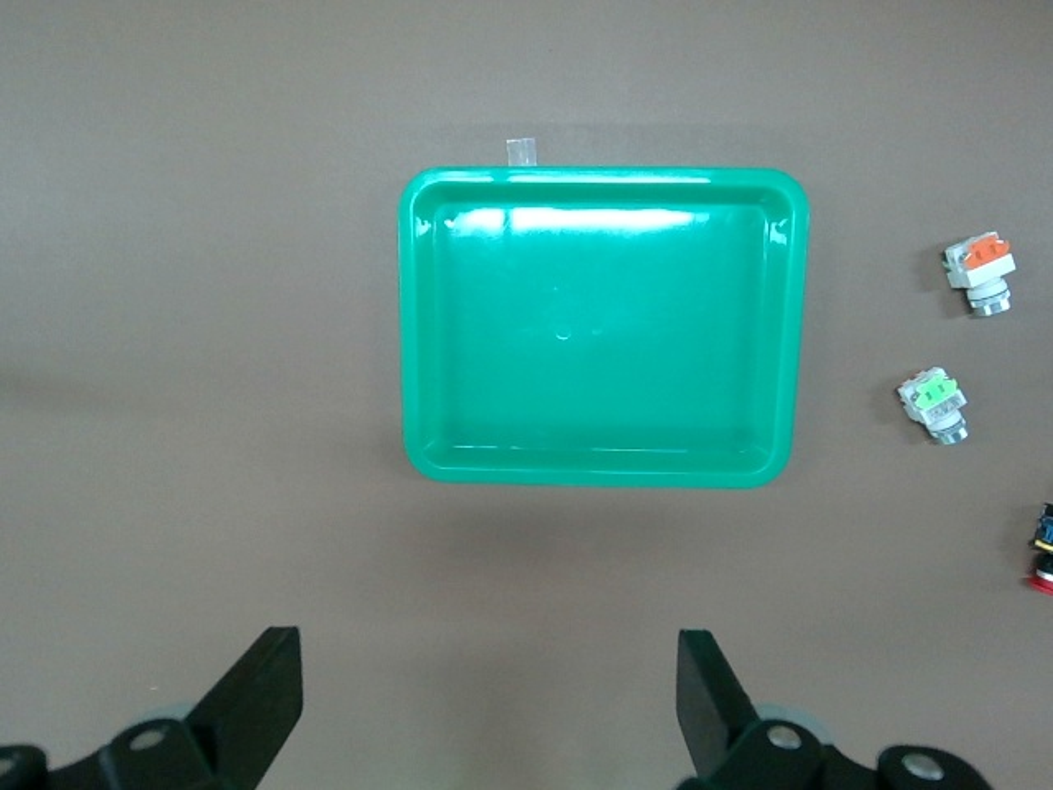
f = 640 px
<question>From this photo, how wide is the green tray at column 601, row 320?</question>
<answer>The estimated width of the green tray at column 601, row 320 is 333 mm.</answer>
